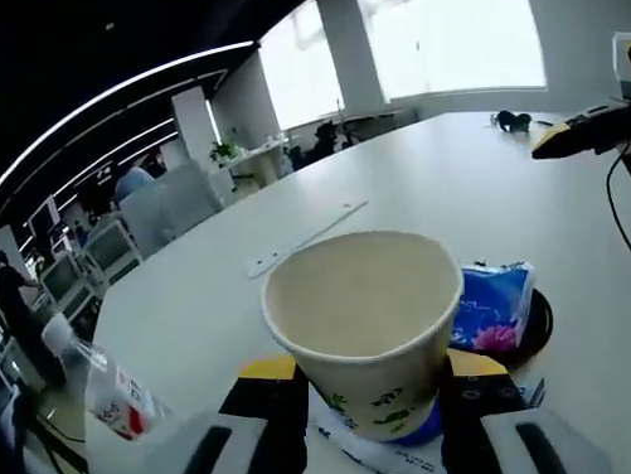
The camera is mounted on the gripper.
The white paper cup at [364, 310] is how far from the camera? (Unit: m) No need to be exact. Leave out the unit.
0.11
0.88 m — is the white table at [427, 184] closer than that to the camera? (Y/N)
Y.
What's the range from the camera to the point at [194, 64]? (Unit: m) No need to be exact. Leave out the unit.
3.84
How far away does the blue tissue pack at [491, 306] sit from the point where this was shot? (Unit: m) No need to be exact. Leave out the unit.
0.18
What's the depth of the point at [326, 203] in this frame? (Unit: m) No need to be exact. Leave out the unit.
0.64
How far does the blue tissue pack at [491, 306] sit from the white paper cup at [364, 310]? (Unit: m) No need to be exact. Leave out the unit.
0.14
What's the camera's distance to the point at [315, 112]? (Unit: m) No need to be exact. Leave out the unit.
3.62
